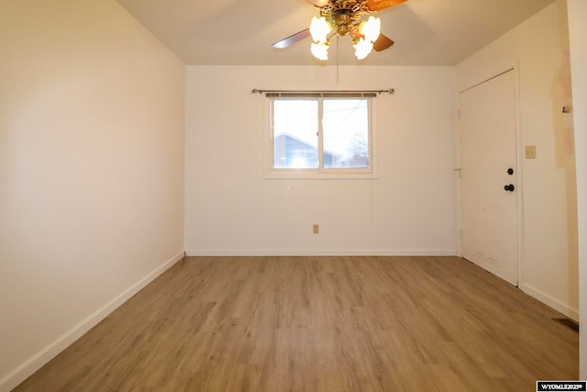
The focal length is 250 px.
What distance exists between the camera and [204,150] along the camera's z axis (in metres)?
3.18

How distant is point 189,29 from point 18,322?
2.50m

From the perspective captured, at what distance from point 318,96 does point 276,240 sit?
191 centimetres

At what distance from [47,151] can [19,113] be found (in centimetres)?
22

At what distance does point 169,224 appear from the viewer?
280 cm

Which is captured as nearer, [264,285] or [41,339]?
[41,339]

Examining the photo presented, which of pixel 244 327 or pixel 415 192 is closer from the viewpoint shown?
pixel 244 327

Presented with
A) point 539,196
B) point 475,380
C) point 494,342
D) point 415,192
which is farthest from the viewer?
point 415,192

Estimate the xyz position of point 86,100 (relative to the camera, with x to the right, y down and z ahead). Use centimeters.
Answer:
(-137, -63, 166)

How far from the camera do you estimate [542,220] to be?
6.73 feet

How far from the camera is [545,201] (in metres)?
2.02

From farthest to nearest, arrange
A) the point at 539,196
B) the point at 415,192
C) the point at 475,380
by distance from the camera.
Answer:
the point at 415,192 > the point at 539,196 > the point at 475,380

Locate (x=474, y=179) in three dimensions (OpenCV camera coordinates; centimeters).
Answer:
(206, -19, 285)

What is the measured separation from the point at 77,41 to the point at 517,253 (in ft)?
12.5

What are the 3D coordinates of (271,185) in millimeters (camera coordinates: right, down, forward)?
(-287, -129, 3205)

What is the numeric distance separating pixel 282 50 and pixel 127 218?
230 cm

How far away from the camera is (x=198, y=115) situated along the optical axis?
3.17 metres

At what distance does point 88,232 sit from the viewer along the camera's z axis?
1.69 m

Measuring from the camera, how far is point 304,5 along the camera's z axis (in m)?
2.04

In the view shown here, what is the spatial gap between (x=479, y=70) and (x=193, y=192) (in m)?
3.59

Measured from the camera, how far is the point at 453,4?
201 centimetres

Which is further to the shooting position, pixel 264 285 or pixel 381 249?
pixel 381 249

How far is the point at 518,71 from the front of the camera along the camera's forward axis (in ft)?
7.38
